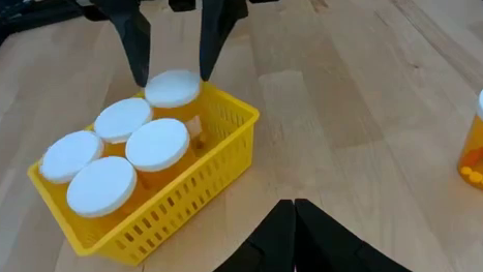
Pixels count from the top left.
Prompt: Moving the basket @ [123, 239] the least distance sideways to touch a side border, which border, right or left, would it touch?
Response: left

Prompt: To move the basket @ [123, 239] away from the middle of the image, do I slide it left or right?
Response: left

